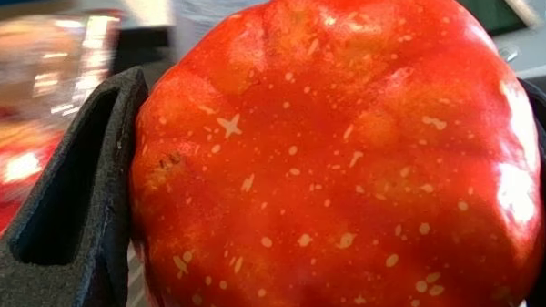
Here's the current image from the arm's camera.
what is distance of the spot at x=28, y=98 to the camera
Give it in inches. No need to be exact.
Its depth is about 14 inches.
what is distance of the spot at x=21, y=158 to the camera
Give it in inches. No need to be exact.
Its depth is about 13 inches.
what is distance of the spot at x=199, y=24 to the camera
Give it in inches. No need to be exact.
Its depth is about 14 inches.
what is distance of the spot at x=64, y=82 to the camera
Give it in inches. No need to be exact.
Its depth is about 14 inches.
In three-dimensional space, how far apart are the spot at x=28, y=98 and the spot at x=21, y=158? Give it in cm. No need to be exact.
Close to 5 centimeters.
